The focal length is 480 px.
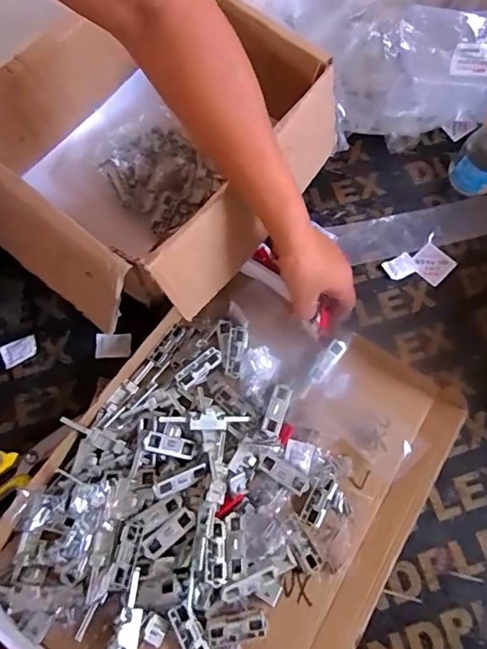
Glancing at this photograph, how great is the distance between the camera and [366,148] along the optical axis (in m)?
0.61

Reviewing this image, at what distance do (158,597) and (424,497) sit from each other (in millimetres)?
272

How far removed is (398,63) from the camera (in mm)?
569

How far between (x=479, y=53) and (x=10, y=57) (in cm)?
50.9

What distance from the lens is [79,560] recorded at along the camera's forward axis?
0.46m

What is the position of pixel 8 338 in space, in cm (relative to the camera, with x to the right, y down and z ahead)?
(-26.3, 1.4, 54.7)

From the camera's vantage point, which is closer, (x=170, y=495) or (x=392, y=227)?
(x=170, y=495)

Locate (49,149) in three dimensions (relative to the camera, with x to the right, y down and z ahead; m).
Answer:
(-0.223, -0.202, 0.538)

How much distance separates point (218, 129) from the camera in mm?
352

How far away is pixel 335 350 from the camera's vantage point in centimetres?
52.0

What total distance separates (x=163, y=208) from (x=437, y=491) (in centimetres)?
42.9

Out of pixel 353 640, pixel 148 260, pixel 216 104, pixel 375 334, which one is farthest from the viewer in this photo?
pixel 375 334

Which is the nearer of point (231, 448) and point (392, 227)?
point (231, 448)

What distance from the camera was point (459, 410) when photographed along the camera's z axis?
1.676ft

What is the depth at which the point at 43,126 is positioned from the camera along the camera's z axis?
508mm

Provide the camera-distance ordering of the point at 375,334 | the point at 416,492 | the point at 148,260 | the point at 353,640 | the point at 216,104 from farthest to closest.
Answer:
the point at 375,334, the point at 416,492, the point at 353,640, the point at 148,260, the point at 216,104

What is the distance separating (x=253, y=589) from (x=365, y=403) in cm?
20.8

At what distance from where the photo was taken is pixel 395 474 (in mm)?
499

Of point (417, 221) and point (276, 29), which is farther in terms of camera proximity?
point (417, 221)

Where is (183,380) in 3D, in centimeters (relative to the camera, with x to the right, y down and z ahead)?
(-6.2, 5.6, 51.1)

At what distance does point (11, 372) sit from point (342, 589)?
1.319 ft

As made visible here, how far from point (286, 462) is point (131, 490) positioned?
153 mm

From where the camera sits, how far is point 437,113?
0.58 meters
